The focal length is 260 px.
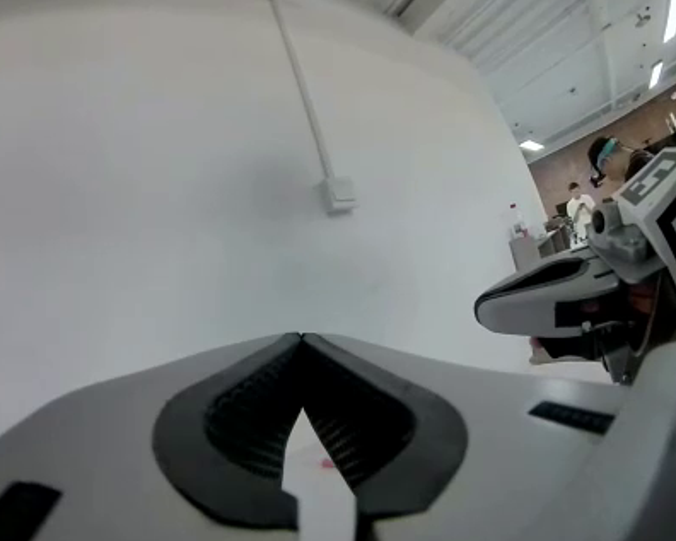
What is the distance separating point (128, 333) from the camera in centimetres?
41.1

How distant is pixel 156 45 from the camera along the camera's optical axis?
44.6 cm

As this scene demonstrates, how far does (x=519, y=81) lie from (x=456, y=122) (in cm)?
227.3

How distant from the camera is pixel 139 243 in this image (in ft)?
1.416

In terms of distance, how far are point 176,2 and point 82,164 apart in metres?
0.718

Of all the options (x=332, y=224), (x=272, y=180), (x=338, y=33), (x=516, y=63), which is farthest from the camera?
(x=516, y=63)

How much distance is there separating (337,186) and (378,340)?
418 millimetres

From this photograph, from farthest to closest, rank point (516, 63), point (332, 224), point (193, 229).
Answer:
point (516, 63)
point (332, 224)
point (193, 229)

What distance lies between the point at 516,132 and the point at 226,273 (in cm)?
511.3

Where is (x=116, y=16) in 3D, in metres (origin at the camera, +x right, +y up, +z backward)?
(-0.686, 0.758, -0.368)

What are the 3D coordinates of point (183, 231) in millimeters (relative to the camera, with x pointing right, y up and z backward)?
(-323, 71, -480)

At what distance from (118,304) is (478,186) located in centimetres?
143.4

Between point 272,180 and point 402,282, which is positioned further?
point 402,282

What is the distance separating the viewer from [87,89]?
35.5cm

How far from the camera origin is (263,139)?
0.600 meters

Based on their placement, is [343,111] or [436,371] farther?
[343,111]

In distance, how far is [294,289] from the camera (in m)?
0.597

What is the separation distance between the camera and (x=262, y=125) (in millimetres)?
602

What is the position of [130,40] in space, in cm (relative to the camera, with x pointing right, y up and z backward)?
(-59.8, 63.9, -40.3)

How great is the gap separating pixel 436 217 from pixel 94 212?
101.6cm

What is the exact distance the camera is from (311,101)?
0.702m

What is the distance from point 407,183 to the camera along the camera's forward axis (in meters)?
0.864

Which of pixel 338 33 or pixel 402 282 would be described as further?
pixel 338 33
